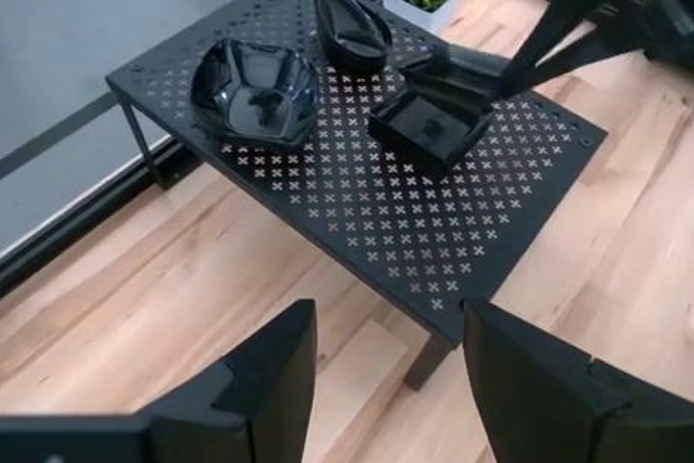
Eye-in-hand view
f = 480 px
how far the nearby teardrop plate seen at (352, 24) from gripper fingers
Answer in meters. About 0.318m straight-line.
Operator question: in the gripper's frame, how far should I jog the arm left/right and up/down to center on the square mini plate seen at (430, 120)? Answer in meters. Move 0.044m right and 0.021m up.
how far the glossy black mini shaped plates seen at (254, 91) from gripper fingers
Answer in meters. About 0.270m straight-line.
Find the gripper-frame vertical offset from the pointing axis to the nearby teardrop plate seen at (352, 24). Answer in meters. Move the gripper 0.086m up.
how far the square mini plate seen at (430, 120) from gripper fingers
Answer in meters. About 0.241m straight-line.
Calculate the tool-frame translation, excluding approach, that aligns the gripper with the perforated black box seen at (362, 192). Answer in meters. Move the gripper 0.002m left and 0.024m down.
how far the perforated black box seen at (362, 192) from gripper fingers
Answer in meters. About 0.219m straight-line.
